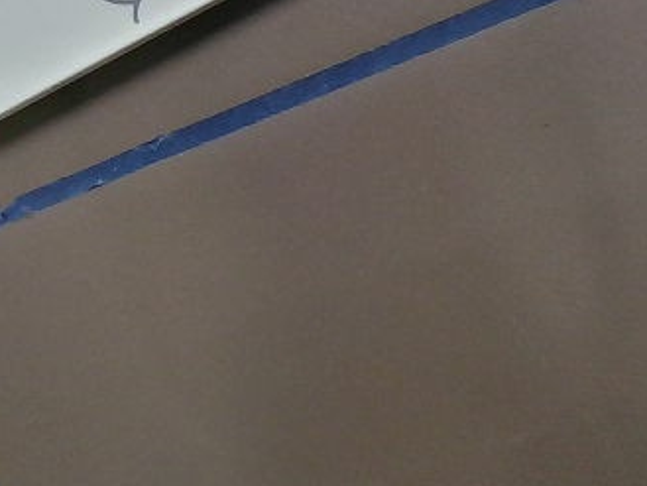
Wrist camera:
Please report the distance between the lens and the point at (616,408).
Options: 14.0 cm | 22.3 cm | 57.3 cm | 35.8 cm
35.8 cm
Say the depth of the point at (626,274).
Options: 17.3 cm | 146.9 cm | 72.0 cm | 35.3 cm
35.3 cm
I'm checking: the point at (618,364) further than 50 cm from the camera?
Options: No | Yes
No
